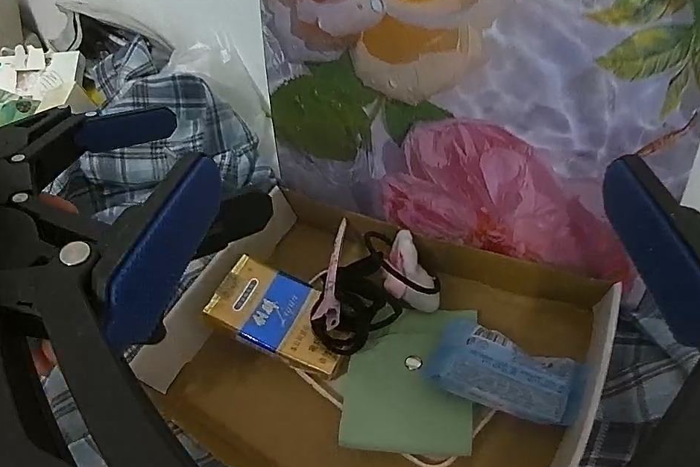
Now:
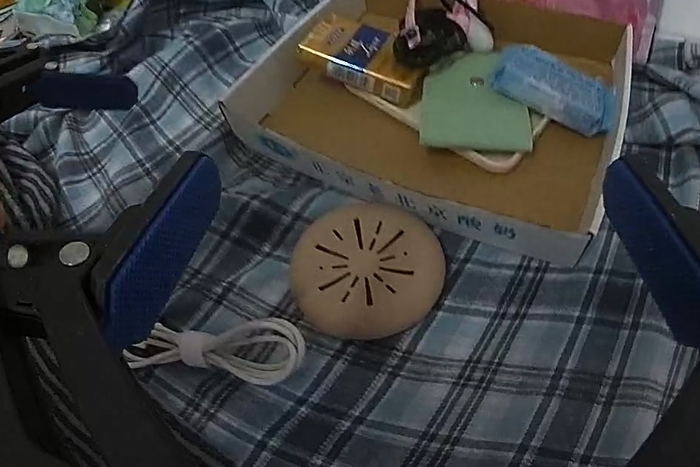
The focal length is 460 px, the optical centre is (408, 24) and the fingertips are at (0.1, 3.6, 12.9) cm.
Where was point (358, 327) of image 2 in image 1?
out of view
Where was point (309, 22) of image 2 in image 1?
[216, 269]
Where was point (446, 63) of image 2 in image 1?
[376, 337]
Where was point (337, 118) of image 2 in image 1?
[250, 390]
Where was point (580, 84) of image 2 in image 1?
[537, 388]
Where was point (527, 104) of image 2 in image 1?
[471, 401]
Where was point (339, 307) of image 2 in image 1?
out of view
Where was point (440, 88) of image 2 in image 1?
[367, 372]
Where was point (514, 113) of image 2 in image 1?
[453, 414]
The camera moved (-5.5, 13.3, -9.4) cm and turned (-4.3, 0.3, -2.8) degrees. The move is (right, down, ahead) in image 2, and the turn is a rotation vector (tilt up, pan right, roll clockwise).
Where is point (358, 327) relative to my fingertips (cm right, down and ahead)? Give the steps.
In image 1: out of view, so can't triangulate
Depth by eye ≈ 18.0 cm
Right of the camera ≈ -2.3 cm
Down from the camera ≈ 14.1 cm
Offset = (right, down, depth) - fingertips = (-2.3, 14.1, 18.0) - (0.1, 3.6, 12.9) = (-2.4, 10.5, 5.1) cm
If I closed now, would that point be between the fingertips? no
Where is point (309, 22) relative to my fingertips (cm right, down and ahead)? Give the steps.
In image 1: (216, 269)
Lens distortion: too large to triangulate
Depth by eye ≈ 35.7 cm
Right of the camera = (x - centre x) × depth / focal length = (309 - 408) × 35.7 / 460 = -7.7 cm
Down from the camera = (y - centre y) × depth / focal length = (22 - 24) × 35.7 / 460 = -0.2 cm
Offset = (right, down, depth) - fingertips = (-7.7, -0.2, 35.7) - (0.1, 3.6, 12.9) = (-7.8, -3.8, 22.8) cm
If I closed now, would that point be between the fingertips? no
